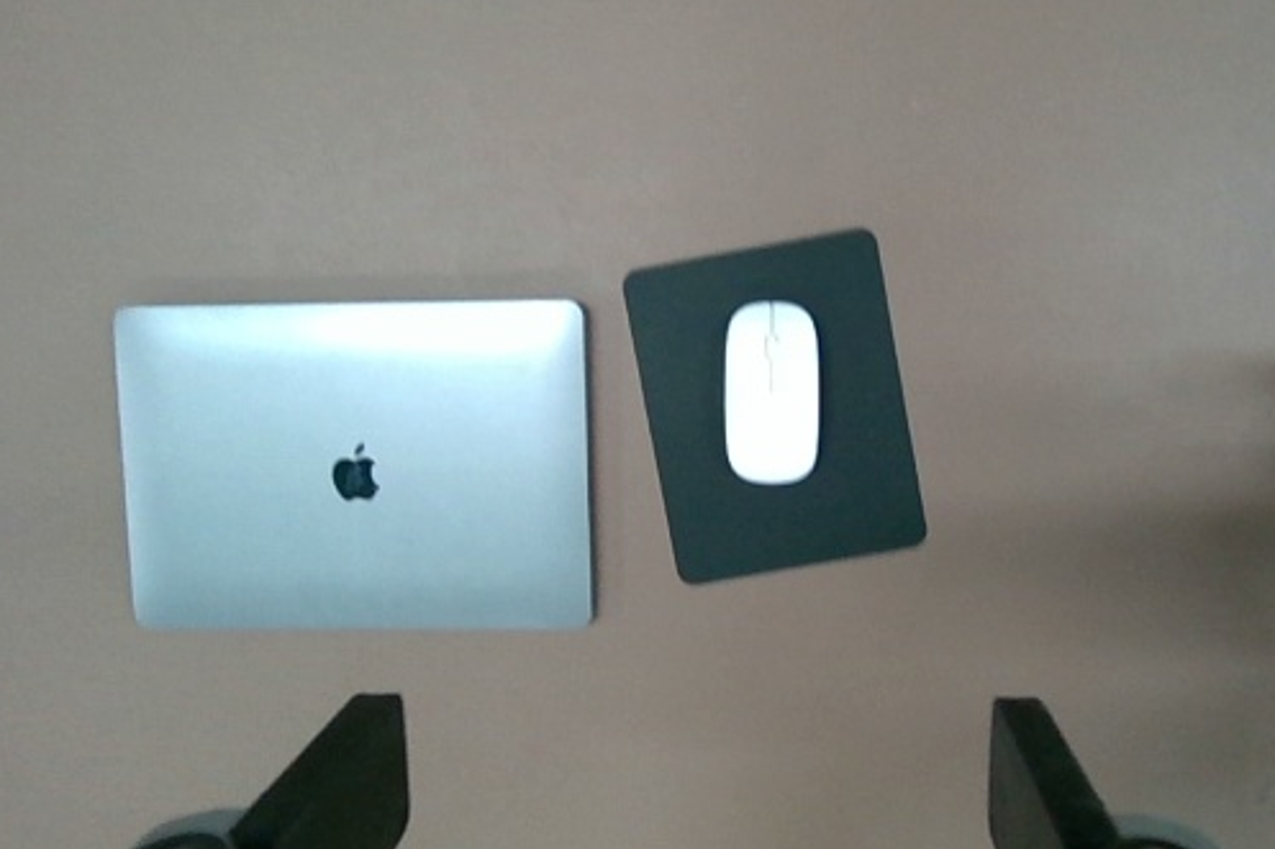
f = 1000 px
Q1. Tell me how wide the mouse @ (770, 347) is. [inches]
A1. 2.3 in

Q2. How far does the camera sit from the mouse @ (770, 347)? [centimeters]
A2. 60.7 cm

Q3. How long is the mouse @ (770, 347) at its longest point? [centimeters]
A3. 11.3 cm

